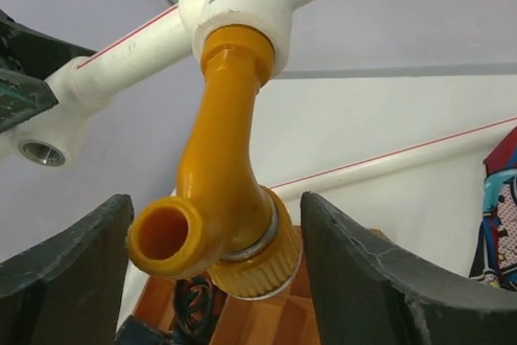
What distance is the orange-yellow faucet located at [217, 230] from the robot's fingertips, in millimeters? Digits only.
26
